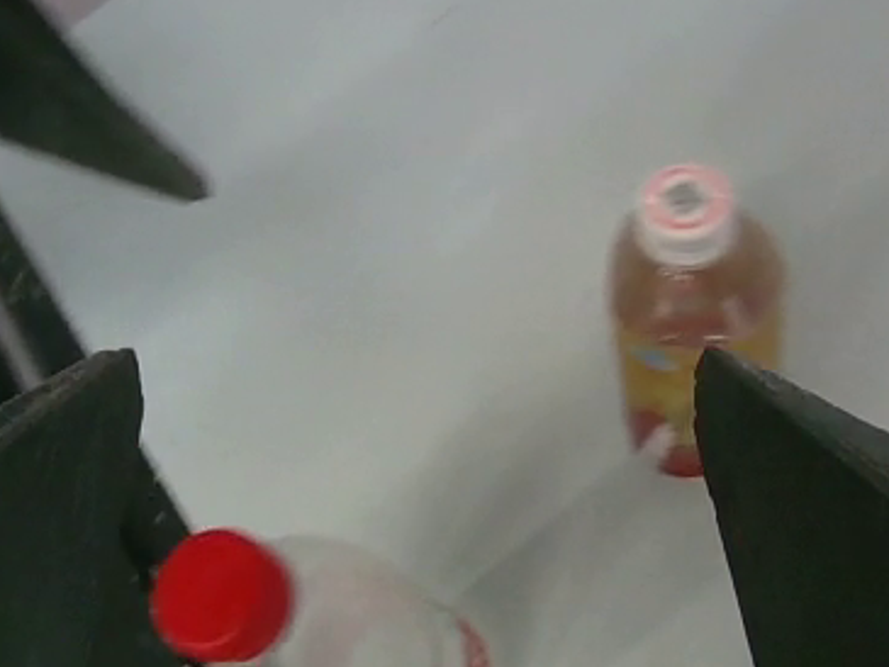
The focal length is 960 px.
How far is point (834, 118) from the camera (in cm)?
51.4
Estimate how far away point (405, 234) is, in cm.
55.6
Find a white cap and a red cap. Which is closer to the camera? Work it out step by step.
White cap: pixel (685, 210), depth ≈ 30.1 cm
Red cap: pixel (220, 592), depth ≈ 23.5 cm
Compare the depths: 23.5 < 30.1
Answer: red cap
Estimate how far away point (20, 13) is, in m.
0.258
